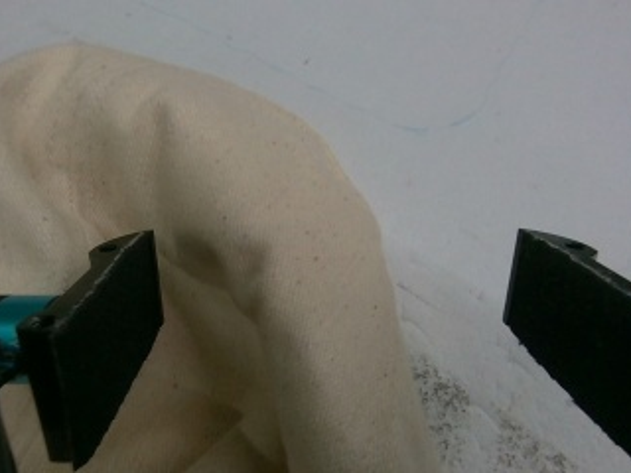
> Say the depth of point 304,420. Give it in cm.
Roughly 8.0 centimeters from the viewpoint.
> Say the depth of point 184,300. Give it in cm.
Roughly 10.9 centimeters from the viewpoint.
> Say the depth of point 549,107. Give it in cm.
Roughly 20.3 centimeters from the viewpoint.
